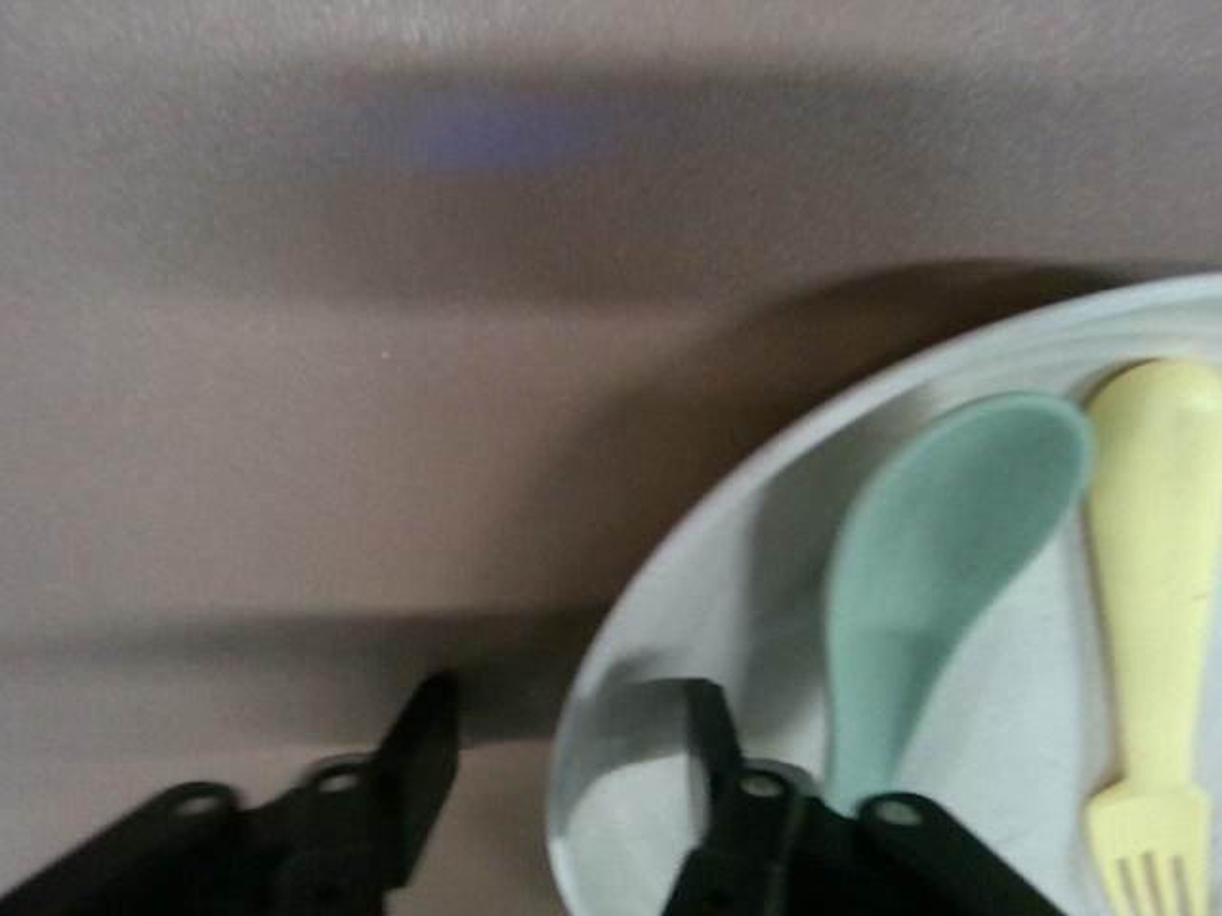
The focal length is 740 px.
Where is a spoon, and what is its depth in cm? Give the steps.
Pixel: (965, 504)
Endpoints: (831, 711), (1033, 394)
Span in the image = √((1033 - 831)² + (711 - 394)²) = 376 px
Actual span ≈ 6.7 cm
Distance from the camera = focal length × actual span / span in the image = 740 × 6.7 / 376 = 13.2 cm
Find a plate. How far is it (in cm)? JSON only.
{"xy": [1012, 749], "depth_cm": 17.1}
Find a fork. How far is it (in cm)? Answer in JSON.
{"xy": [1156, 491], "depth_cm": 13.4}
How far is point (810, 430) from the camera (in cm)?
11.5
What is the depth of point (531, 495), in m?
0.133
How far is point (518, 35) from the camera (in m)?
0.101
